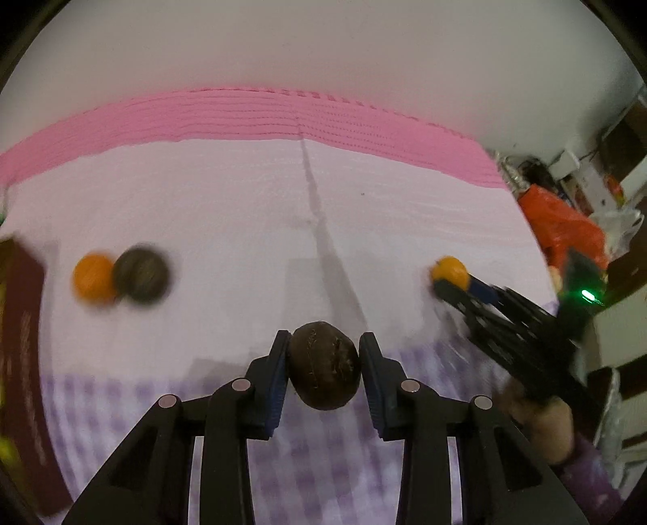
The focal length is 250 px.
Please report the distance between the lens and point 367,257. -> It's 220 mm away.
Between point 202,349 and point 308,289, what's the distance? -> Roughly 92 mm in a straight line.
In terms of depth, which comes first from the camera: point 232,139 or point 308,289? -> Pretty sure it's point 308,289.
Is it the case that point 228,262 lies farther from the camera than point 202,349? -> Yes.
